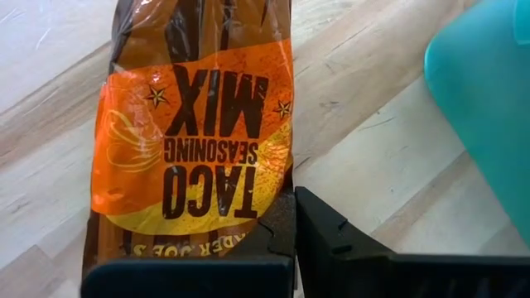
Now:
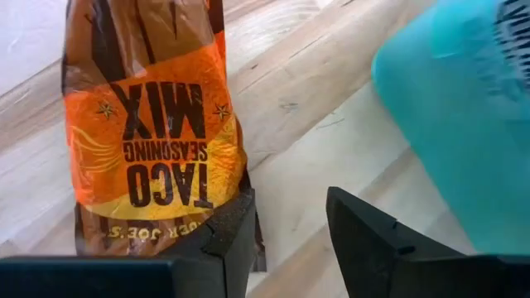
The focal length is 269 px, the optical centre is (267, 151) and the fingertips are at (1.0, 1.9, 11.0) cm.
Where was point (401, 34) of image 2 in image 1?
[462, 19]
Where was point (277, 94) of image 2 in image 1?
[317, 91]
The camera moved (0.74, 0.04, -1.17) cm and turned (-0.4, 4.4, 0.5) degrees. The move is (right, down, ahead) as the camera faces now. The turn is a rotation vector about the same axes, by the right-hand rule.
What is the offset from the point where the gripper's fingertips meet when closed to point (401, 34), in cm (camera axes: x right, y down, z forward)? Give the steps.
In image 1: (462, 19)
Lens distortion: small
With the camera's turn undone = (462, 19) rotated by (0.4, -4.4, -0.5) degrees = (432, 22)
Shift in x = 432 − 401 = 31 px
Pixels from centre = 432 − 267 = 165 px
Depth = (focal length × move right − pixels from centre × move ahead) ÷ shift = (269 × 0.74 − 165 × (-1.17)) ÷ 31 = (199.06 − (-193.05)) ÷ 31 = 392.11 ÷ 31 = 12.6 cm
Right of the camera = (x − centre x) × depth ÷ focal length = (401 − 267) × 12.6 ÷ 269 = 6.3 cm
Down from the camera = (y − centre y) × depth ÷ focal length = (34 − 151) × 12.6 ÷ 269 = -5.5 cm
From the fingertips = (right, down, depth) − fingertips = (6.3, -5.5, 12.6) − (1.0, 1.9, 11.0) = (5.3, -7.4, 1.6) cm
If I closed now, would that point be between the fingertips? no
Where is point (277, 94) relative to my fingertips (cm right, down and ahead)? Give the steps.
In image 1: (317, 91)
Lens distortion: small
With the camera's turn undone = (317, 91) rotated by (0.4, -4.4, -0.5) degrees = (295, 89)
Shift in x = 295 − 277 = 18 px
Pixels from centre = 295 − 267 = 28 px
Depth = (focal length × move right − pixels from centre × move ahead) ÷ shift = (269 × 0.74 − 28 × (-1.17)) ÷ 18 = (199.06 − (-32.76)) ÷ 18 = 231.82 ÷ 18 = 12.9 cm
Right of the camera = (x − centre x) × depth ÷ focal length = (277 − 267) × 12.9 ÷ 269 = 0.5 cm
Down from the camera = (y − centre y) × depth ÷ focal length = (94 − 151) × 12.9 ÷ 269 = -2.7 cm
From the fingertips = (right, down, depth) − fingertips = (0.5, -2.7, 12.9) − (1.0, 1.9, 11.0) = (-0.5, -4.6, 1.9) cm
If I closed now, would that point be between the fingertips? no
